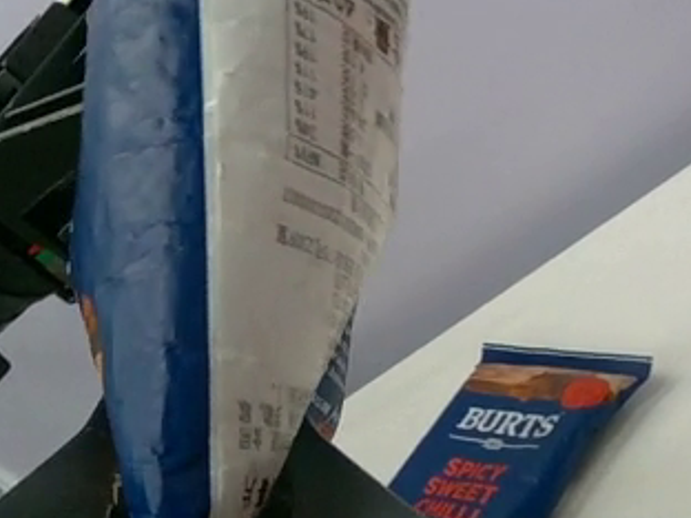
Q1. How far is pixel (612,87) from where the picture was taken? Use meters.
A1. ~0.774 m.

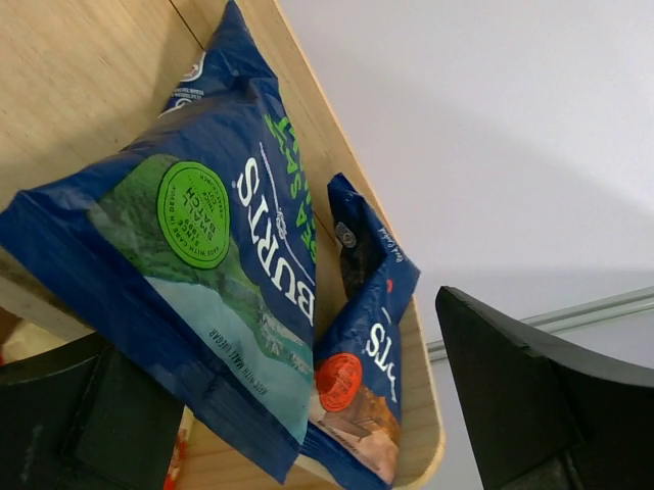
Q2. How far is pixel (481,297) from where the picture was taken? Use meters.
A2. ~0.653 m.

